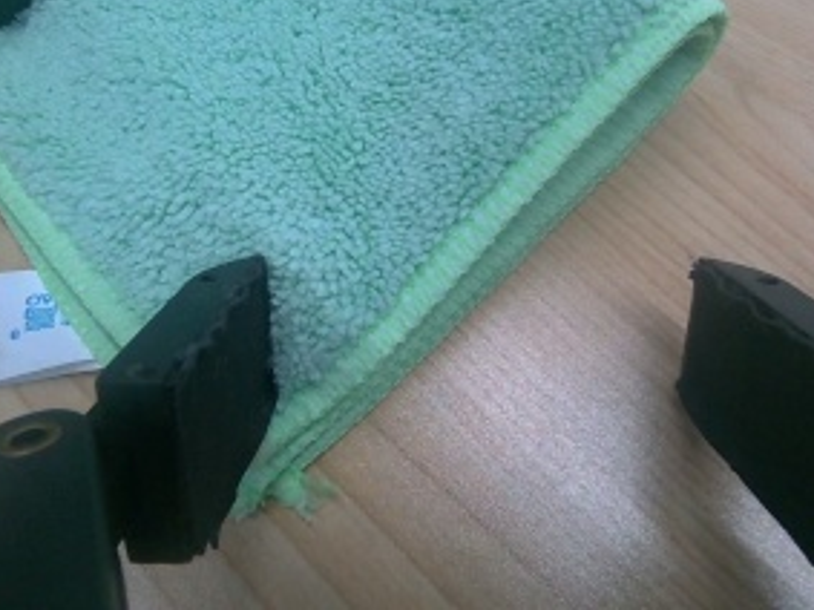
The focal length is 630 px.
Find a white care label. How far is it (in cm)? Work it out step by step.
Pixel: (30, 343)
Edge pixels: (25, 271), (40, 377)
Span in pixels = √((40 − 25)² + (377 − 271)²) = 107 px
Real span ≈ 1.8 cm
Distance from the camera = focal length × real span / span in pixels = 630 × 1.8 / 107 = 10.6 cm
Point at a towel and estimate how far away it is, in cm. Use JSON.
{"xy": [337, 96], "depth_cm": 10.0}
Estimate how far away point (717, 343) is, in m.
0.080
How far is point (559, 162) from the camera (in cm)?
8.9
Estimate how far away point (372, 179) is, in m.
0.094
